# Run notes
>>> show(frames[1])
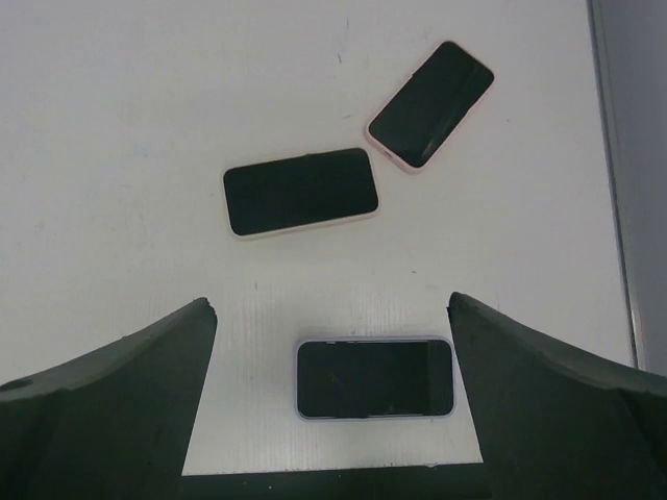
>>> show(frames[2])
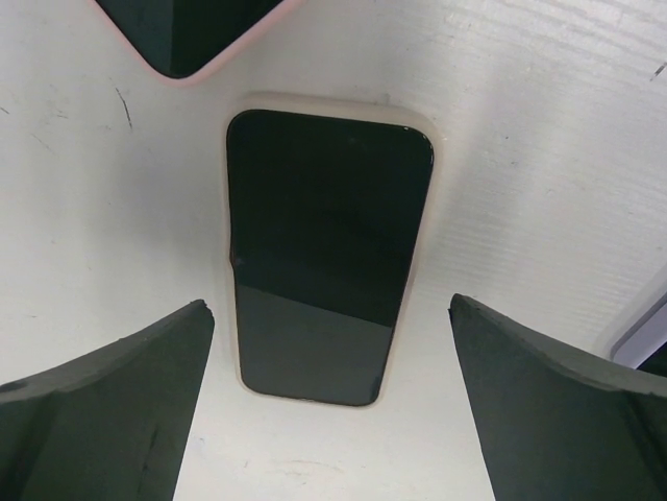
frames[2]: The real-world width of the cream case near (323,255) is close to 7.5 cm.
